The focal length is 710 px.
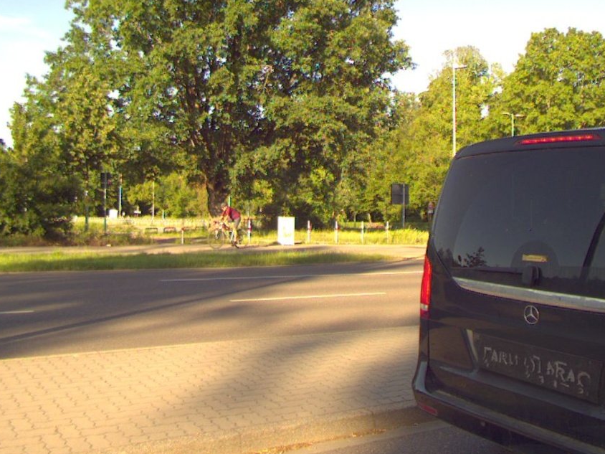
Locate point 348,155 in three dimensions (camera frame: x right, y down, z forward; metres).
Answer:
(2.35, -3.56, 36.82)

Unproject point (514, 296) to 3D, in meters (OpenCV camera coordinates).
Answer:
(1.02, 0.32, 3.44)

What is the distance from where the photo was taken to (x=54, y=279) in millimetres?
12643

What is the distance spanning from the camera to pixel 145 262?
1748cm

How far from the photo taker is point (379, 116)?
38.4 meters

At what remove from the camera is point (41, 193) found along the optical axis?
24.8m

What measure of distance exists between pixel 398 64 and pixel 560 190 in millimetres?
39081

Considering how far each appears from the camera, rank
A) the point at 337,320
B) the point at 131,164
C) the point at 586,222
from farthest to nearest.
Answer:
the point at 131,164 > the point at 337,320 > the point at 586,222

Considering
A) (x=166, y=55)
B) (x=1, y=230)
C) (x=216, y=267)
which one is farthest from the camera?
(x=166, y=55)

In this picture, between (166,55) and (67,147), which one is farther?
(166,55)

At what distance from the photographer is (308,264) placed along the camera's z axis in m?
17.9

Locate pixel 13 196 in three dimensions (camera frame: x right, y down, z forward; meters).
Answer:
(-9.79, -0.98, 23.56)

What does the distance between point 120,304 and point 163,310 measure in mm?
675

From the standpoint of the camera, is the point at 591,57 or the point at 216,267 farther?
the point at 591,57

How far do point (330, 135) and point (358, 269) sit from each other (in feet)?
83.5

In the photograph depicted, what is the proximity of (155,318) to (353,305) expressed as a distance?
2890 millimetres

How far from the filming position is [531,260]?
333cm

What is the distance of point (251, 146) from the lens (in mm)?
40556

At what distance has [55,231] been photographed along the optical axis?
24649 millimetres

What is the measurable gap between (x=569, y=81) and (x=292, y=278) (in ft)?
241

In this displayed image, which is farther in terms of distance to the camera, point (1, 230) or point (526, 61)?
point (526, 61)

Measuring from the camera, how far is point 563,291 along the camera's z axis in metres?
3.18

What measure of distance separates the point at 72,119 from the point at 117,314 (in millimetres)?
19853
